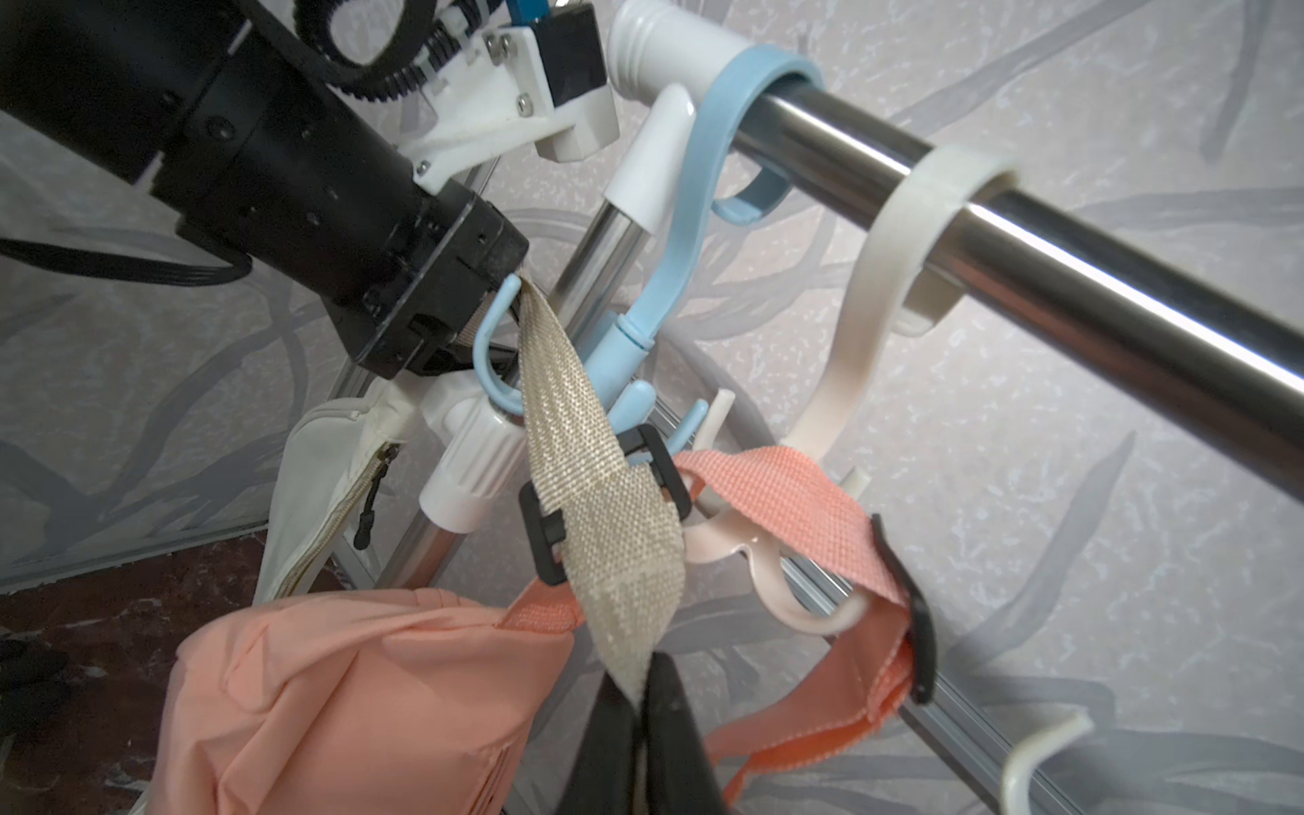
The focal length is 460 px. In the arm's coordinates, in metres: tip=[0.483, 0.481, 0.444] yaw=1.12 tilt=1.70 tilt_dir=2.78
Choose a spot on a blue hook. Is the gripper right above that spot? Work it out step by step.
Blue hook: at (678, 282)
Spot straight below the gripper: (639, 671)
Error right in the image ≈ -0.029 m, ignoring height (the point only appears right of the landing spot because of the viewpoint)
Error up in the image ≈ 0.065 m
Image right, in the arm's axes = (cos(yaw), sin(yaw)) = (cos(1.12), sin(1.12)) = (0.436, 0.900)
Image up, in the arm's axes = (-sin(yaw), cos(yaw)) = (-0.900, 0.436)
Move = error right · image right + error up · image up = -0.029 · (0.436, 0.900) + 0.065 · (-0.900, 0.436) = (-0.071, 0.002) m
Goal = tip + move = (0.483, 0.481) + (-0.071, 0.002) = (0.412, 0.483) m
Length of the move = √((-0.071)² + 0.002²) = 0.071 m
Lined up (within 0.02 m)? 0.071 ≥ 0.02, so no
